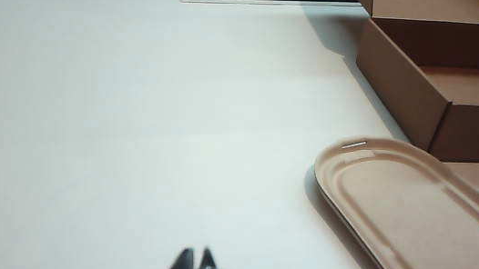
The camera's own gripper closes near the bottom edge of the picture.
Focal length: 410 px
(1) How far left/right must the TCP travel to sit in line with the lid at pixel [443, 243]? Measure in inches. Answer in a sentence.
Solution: The side-to-side move that centers the gripper on the lid at pixel [443, 243] is 6in to the right.
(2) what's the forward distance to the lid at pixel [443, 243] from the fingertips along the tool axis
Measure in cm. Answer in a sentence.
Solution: Looking down the gripper's axis, the fingertips are behind the lid at pixel [443, 243] by 15cm.
